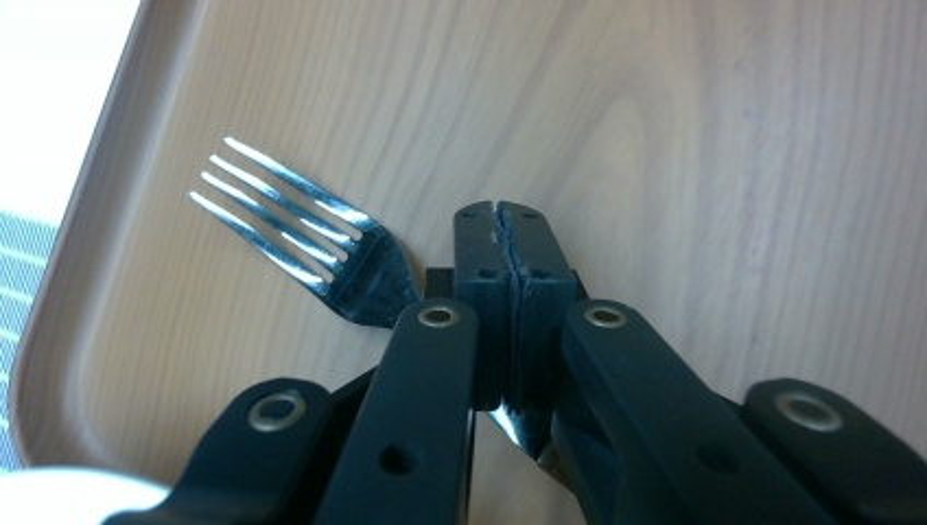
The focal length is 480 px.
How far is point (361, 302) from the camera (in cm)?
11.9
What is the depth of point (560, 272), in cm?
8.2
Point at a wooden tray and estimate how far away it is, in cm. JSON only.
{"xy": [707, 130], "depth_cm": 10.5}
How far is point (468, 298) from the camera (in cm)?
8.3
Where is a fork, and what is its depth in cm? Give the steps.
Pixel: (366, 289)
Opposite edges: (282, 268), (338, 197)
Span in the image = sqrt((338 - 282)^2 + (268 - 197)^2) = 90 px
Real span ≈ 2.4 cm
Distance from the camera = focal length * real span / span in the image = 480 * 2.4 / 90 = 12.8 cm
